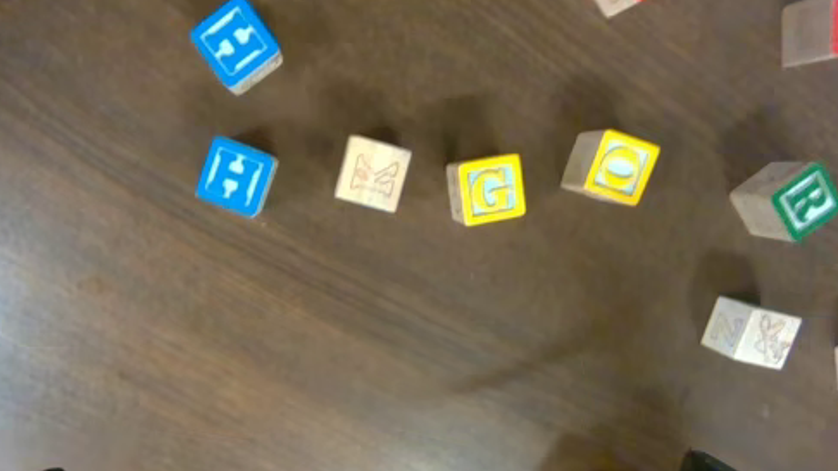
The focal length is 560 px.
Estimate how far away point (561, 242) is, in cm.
31.4
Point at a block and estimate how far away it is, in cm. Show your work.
Pixel: (231, 38)
Edge pixels: (211, 64), (264, 26)
Size in pixels = √((264 - 211)² + (64 - 26)²) = 65 px
True size ≈ 3.0 cm
Distance = focal length × true size / size in pixels = 560 × 3.0 / 65 = 25.8 cm
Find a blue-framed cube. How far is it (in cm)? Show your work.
Pixel: (240, 168)
Edge pixels: (205, 166), (268, 189)
Size in pixels = √((268 - 205)² + (189 - 166)²) = 67 px
True size ≈ 3.1 cm
Distance = focal length × true size / size in pixels = 560 × 3.1 / 67 = 25.9 cm
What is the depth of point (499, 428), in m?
0.337
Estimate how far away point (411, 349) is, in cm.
32.2
